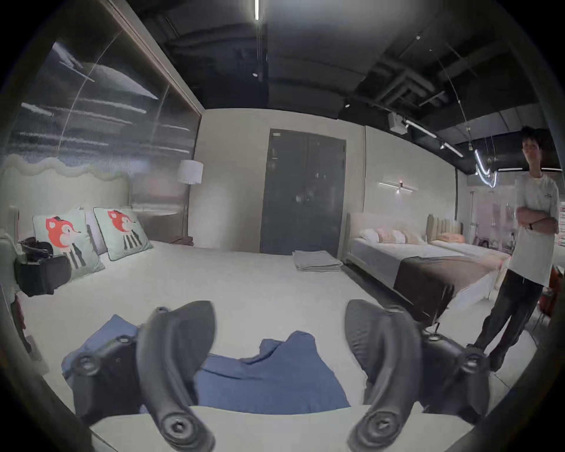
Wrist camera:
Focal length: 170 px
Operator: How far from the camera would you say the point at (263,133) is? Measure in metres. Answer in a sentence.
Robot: In camera coordinates, the point at (263,133) has a depth of 2.7 meters.
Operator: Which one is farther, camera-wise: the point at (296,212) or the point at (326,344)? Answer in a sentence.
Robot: Comparing how far the point at (296,212) and the point at (326,344) are from the camera, the farther is the point at (296,212).
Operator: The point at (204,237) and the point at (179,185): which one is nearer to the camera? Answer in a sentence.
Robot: Depth-wise, of the point at (204,237) and the point at (179,185), the nearer is the point at (179,185).
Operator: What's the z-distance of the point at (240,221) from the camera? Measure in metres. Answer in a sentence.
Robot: The estimated depth of the point at (240,221) from the camera is 2.8 meters.
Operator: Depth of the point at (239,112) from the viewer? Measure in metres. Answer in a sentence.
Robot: The z-distance from the camera to the point at (239,112) is 2.6 meters.
